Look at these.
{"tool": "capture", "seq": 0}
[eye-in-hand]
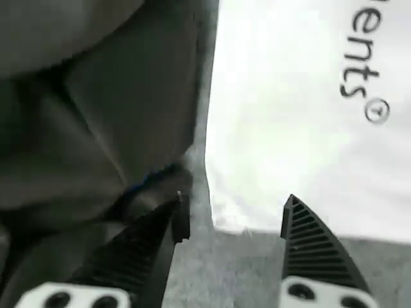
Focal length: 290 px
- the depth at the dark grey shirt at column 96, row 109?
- About 116 millimetres.
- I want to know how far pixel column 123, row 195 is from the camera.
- The camera is 150 millimetres from pixel column 123, row 195.
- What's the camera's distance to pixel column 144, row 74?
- 125 millimetres or so.
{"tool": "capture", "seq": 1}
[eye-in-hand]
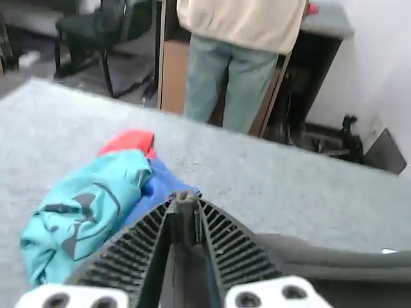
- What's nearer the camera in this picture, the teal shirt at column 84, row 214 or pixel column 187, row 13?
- The teal shirt at column 84, row 214, by the look of it.
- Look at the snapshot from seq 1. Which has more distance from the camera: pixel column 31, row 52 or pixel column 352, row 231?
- Pixel column 31, row 52 is the farther one.
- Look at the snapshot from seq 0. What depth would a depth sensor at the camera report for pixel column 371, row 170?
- Approximately 174 millimetres.
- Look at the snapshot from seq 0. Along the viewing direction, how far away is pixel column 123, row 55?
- Looks like 117 millimetres.
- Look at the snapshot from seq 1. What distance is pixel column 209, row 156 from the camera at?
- Estimated at 535 millimetres.
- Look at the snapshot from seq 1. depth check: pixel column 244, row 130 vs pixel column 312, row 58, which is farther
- Pixel column 312, row 58 is further.
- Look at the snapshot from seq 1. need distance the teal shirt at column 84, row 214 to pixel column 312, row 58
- Approximately 1568 millimetres.
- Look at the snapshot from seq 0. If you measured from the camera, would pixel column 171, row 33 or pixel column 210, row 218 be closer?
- Pixel column 171, row 33 is nearer.
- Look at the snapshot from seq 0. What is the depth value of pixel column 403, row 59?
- Somewhere near 153 millimetres.
